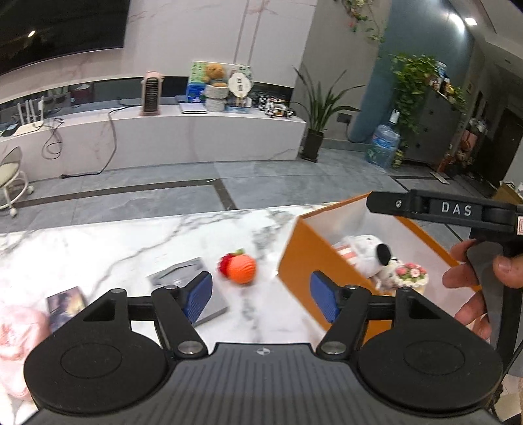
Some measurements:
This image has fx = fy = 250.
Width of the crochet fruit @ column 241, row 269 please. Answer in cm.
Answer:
5.4
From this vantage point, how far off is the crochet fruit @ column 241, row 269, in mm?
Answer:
330
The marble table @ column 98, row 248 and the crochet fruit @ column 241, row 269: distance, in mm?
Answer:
238
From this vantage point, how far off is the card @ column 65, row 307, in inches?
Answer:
8.5
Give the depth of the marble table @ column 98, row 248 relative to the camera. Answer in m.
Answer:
0.330
